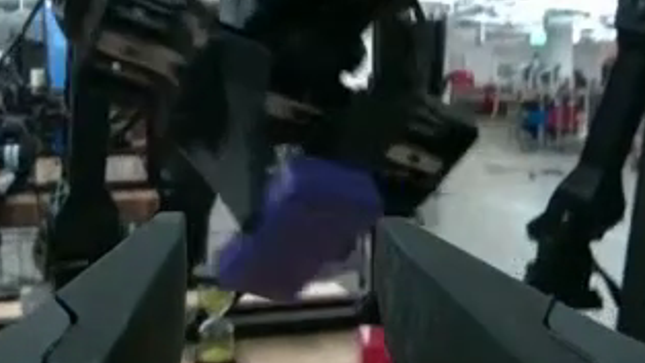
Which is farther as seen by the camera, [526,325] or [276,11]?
[276,11]

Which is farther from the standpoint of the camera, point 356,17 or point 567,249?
point 567,249

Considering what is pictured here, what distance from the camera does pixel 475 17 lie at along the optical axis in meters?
4.715

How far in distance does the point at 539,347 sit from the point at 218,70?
0.646 feet

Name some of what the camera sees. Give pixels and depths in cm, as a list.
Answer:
- purple block (302,228): 23.6 cm

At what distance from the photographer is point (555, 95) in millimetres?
4903

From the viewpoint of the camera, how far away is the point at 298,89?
0.288 meters

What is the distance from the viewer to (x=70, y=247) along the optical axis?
2.171ft

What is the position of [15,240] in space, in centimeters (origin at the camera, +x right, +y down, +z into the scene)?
(-88.2, 17.4, 181.7)

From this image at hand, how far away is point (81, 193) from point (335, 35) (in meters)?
0.447

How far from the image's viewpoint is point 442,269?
3.45 inches

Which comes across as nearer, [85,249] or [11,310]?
[85,249]

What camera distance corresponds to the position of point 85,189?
651 millimetres

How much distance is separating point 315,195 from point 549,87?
16.247 ft

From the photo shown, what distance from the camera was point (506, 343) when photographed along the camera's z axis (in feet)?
0.233

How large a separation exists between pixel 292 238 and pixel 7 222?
1.766 m

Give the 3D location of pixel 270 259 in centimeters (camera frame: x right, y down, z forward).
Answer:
(-1.9, 2.8, 24.0)

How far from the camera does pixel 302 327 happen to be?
82.6 cm
